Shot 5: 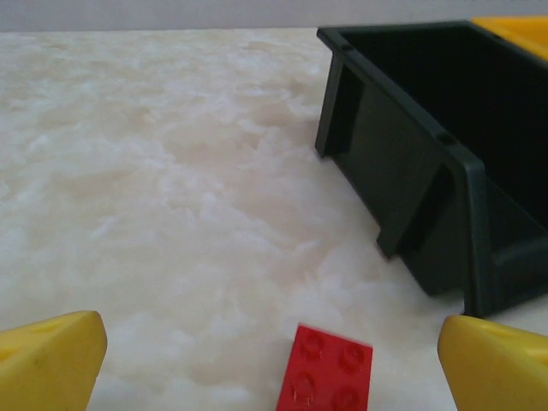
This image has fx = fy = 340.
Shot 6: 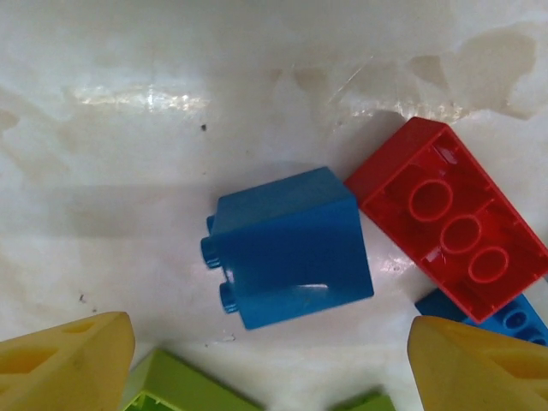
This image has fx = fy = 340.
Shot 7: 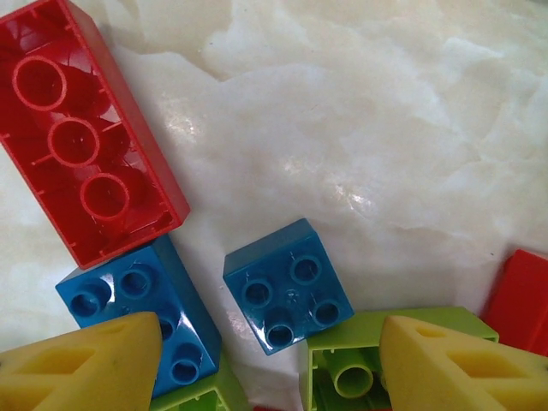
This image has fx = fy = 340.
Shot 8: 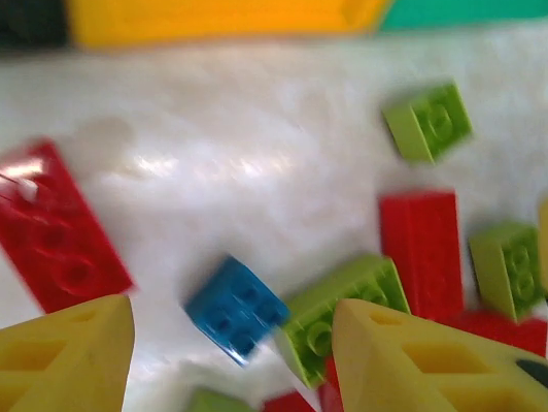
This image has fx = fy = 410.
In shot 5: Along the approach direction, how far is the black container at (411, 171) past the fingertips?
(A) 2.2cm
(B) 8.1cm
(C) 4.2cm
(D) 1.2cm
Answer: (B)
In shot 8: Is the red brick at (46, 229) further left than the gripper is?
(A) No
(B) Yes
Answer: (B)
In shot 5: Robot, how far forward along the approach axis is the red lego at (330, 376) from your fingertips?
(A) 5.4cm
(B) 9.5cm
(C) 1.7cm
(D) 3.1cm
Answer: (C)
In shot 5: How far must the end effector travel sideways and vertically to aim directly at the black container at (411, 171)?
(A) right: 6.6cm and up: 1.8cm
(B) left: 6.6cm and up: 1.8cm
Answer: (A)
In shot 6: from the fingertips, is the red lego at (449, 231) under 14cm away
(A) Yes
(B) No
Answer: (A)
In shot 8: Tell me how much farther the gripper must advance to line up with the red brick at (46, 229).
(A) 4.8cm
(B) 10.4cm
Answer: (A)
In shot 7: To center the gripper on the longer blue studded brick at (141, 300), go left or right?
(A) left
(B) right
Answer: (A)
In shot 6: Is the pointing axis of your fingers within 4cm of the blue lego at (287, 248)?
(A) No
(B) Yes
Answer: (B)
